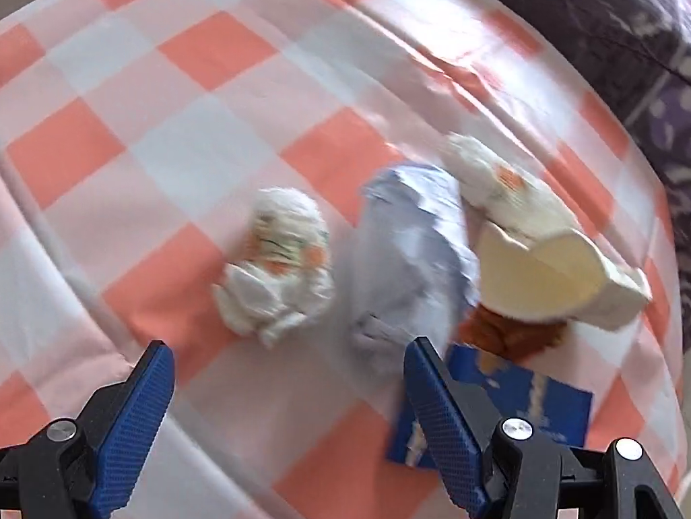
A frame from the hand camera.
Suppose someone rolled the crushed cream paper cup at pixel (541, 263) directly at the white crumpled wrapper at pixel (278, 263). Would it head toward the right or left of the photo?
Answer: left
Which way could the crushed cream paper cup at pixel (541, 263) slide in the image and risk hitting the white crumpled wrapper at pixel (278, 263), right or left?
Answer: left
